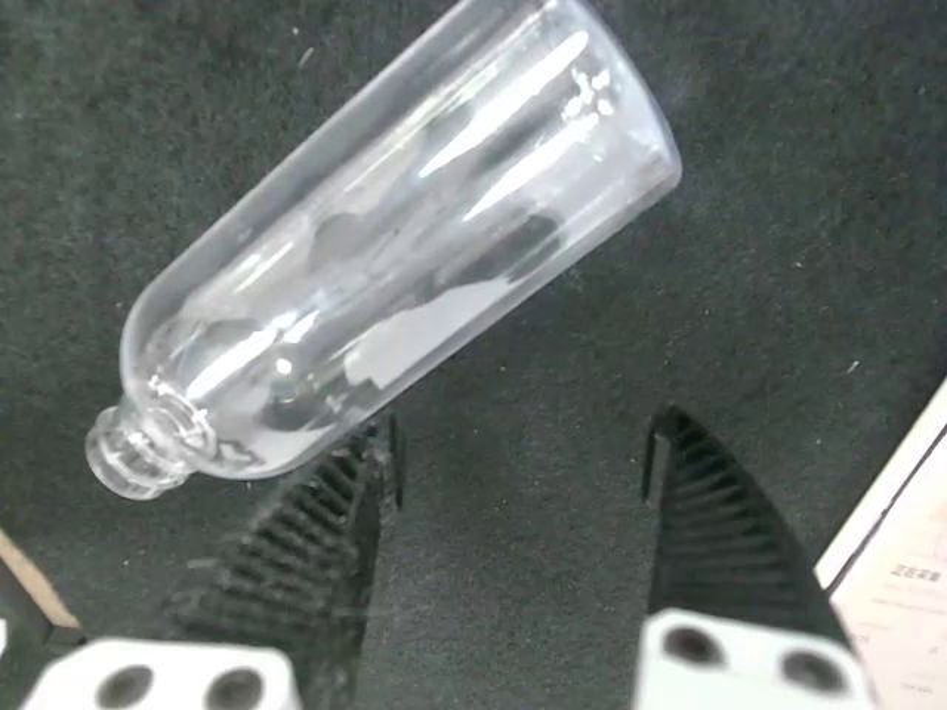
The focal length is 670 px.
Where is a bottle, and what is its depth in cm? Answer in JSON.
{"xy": [511, 141], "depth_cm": 9.7}
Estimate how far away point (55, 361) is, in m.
0.140
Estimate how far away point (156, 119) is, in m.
0.120
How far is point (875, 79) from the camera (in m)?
0.122
